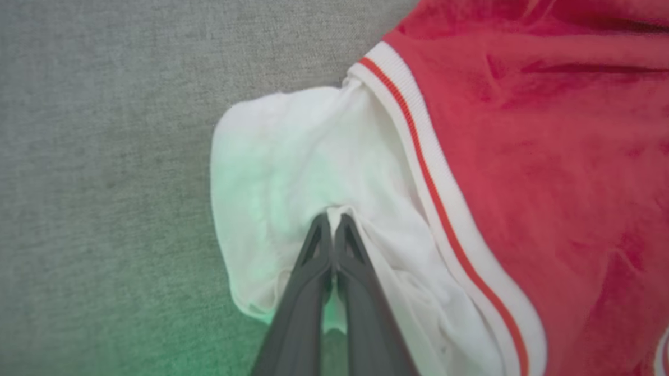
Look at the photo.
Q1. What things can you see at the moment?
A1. I can see a red and white piece of clothing with striped trim, a grey fabric surface and my own dark gripper fingers.

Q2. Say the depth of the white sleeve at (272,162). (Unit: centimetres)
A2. 9.2

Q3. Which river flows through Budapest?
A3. The Danube

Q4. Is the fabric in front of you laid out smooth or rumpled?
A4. Rumpled

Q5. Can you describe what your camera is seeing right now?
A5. I'm looking at a red and white garment lying on a grey woven surface. My dark gripper fingers reach in from the bottom of the view, with their tips at the white part of the cloth. There's a greenish tint over the lower left of the scene.

